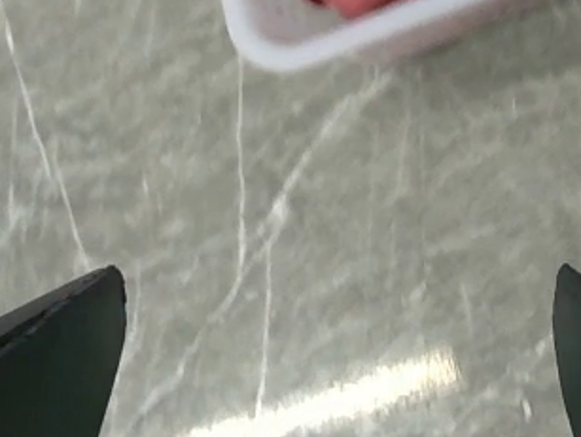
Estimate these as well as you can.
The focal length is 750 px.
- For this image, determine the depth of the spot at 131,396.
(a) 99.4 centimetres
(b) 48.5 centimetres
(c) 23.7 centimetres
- (b) 48.5 centimetres
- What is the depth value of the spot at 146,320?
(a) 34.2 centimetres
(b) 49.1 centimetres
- (b) 49.1 centimetres
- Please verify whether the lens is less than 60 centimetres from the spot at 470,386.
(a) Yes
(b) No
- (a) Yes
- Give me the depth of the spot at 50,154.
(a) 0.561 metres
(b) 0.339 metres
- (a) 0.561 metres
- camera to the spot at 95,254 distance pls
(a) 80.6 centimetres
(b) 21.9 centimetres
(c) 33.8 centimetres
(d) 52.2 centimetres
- (d) 52.2 centimetres
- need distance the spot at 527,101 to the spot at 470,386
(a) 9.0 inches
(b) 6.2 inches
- (b) 6.2 inches
